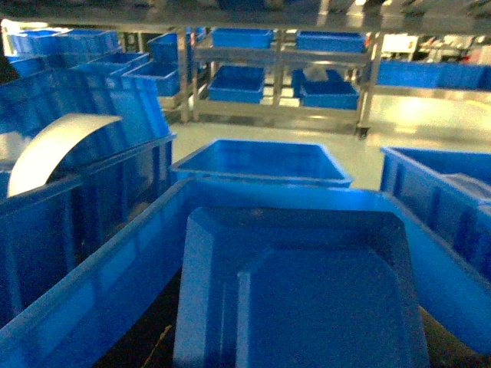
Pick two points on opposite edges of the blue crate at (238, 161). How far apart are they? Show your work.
Actual size ~ 32.1 cm
Opposite edges: (180, 160), (340, 165)
Apparent size = sqrt((340 - 180)**2 + (165 - 160)**2) = 160 px
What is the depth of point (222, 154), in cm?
92.0
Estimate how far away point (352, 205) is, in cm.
48.8
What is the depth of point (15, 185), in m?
0.44
